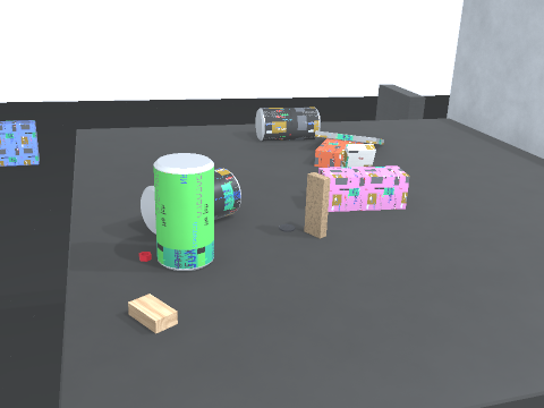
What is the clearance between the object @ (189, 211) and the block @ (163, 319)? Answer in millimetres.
Approximately 74 mm.
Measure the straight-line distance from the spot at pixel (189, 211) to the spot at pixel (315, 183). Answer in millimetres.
Approximately 182 mm.
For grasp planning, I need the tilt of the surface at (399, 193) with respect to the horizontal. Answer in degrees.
Approximately 90°.
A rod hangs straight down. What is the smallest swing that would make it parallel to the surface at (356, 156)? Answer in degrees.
Approximately 18°.
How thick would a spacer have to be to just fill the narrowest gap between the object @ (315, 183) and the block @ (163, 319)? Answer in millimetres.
Approximately 254 mm.
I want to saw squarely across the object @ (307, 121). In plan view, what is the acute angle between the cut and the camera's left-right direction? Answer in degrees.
Approximately 75°.
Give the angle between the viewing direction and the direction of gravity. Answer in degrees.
Approximately 69°.
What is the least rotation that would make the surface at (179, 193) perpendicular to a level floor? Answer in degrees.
Approximately 0°.
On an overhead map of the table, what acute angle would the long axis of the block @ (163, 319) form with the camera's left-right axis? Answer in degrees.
Approximately 45°.
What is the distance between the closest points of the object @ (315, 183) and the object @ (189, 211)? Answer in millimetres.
Approximately 137 mm.
